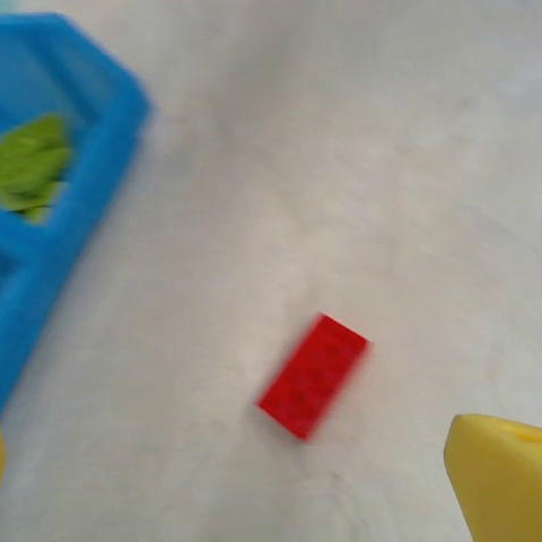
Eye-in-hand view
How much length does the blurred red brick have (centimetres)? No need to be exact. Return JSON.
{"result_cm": 6}
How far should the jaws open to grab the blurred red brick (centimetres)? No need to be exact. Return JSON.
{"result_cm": 3}
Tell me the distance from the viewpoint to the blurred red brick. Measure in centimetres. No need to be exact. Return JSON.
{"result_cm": 24}
